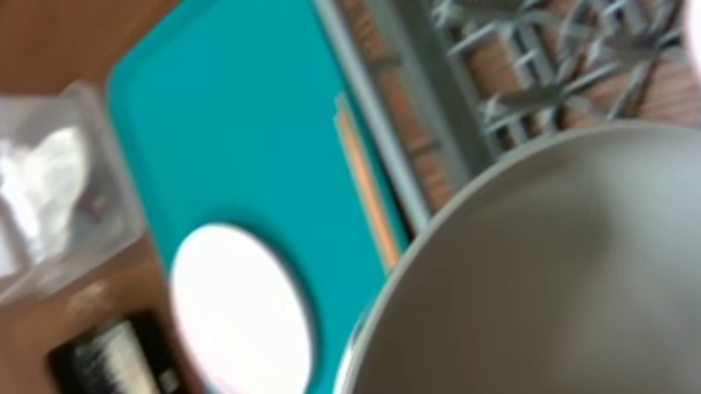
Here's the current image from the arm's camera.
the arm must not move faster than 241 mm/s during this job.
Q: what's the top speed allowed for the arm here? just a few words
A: 241 mm/s
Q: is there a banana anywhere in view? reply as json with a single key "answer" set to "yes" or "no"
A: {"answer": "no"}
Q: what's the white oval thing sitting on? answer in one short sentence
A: it's on a flat teal surface.
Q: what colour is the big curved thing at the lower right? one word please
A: grey
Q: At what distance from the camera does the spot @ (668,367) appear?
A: About 5.7 inches.
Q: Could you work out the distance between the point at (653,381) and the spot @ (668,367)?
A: Somewhere around 0.2 inches.
